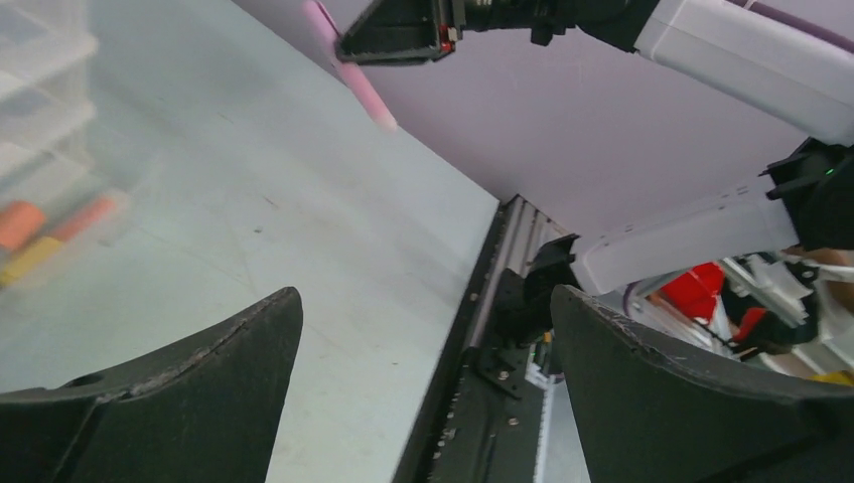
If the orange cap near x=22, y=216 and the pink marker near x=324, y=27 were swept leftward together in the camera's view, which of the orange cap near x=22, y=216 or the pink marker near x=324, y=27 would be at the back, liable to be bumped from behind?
The pink marker.
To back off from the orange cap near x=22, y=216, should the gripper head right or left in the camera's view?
Right.
